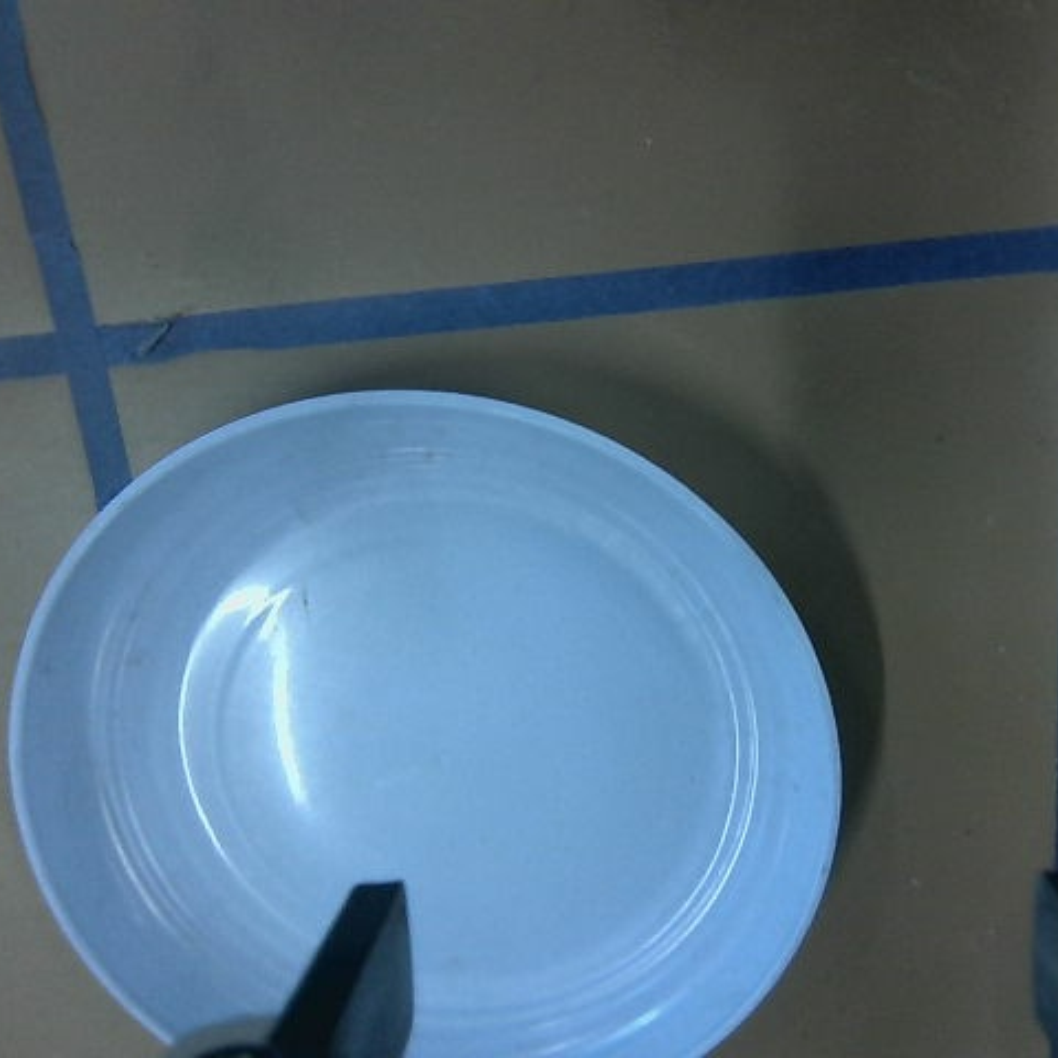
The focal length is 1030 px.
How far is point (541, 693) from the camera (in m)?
0.263
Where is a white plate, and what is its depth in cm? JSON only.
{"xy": [430, 640], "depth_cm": 26.0}
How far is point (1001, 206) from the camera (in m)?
0.235
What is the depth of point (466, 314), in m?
0.242
